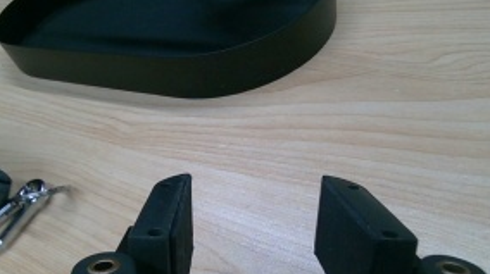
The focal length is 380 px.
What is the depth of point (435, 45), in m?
0.211
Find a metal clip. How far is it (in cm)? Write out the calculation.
Pixel: (0, 228)
Edge pixels: (7, 202), (26, 222)
Apparent span = √((26 − 7)² + (222 − 202)²) = 28 px
True span ≈ 1.5 cm
Distance from the camera = focal length × true span ÷ apparent span = 380 × 1.5 ÷ 28 = 20.4 cm
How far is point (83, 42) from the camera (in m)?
0.323
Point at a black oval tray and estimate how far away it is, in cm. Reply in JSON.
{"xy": [176, 42], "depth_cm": 28.2}
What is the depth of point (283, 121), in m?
0.202
